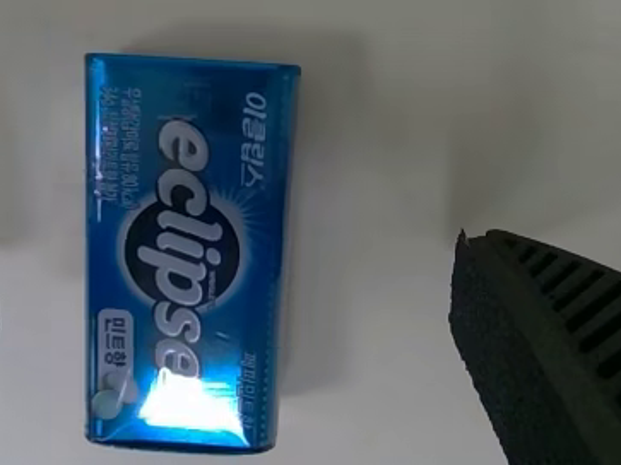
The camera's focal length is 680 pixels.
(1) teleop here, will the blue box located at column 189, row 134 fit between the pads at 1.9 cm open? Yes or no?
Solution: no
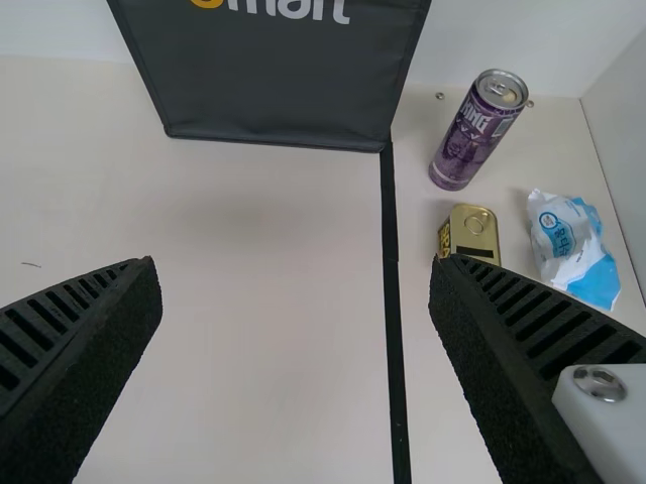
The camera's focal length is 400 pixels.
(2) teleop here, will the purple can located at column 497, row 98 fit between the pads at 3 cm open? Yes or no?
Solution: no
